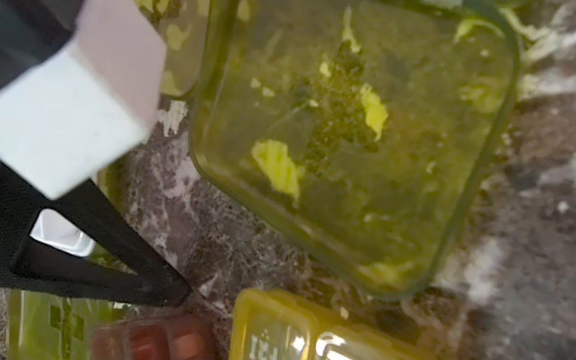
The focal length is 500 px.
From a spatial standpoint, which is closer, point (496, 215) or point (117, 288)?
point (496, 215)

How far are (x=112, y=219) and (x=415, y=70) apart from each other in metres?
0.107

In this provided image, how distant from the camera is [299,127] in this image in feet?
0.523

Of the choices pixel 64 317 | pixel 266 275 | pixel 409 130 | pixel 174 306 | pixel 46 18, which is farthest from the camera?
pixel 64 317

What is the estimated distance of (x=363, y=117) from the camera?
144 mm

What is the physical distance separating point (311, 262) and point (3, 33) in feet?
0.355

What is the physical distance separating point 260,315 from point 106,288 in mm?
77

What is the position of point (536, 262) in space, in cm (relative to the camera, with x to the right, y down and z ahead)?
(5.7, 1.8, 11.6)

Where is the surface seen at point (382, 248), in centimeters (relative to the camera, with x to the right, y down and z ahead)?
(2.6, 1.8, 14.0)

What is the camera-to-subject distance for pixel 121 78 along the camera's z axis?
8.2 cm

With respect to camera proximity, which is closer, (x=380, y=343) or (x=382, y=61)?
(x=380, y=343)

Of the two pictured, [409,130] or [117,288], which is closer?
[409,130]

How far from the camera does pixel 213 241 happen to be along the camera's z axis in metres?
0.187

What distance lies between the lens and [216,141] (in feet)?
0.601

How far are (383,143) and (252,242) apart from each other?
5.9 centimetres

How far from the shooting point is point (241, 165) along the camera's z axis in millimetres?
175

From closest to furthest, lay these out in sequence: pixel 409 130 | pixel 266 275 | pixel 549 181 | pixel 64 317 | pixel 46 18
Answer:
1. pixel 46 18
2. pixel 549 181
3. pixel 409 130
4. pixel 266 275
5. pixel 64 317

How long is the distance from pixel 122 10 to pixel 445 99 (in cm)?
8.0

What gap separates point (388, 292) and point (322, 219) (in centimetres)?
3.2

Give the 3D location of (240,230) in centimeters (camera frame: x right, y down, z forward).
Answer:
(-1.7, 1.7, 17.8)

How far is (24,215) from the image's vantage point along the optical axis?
0.524 feet

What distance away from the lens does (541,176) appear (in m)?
0.115

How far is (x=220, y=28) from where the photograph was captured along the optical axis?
7.09 inches
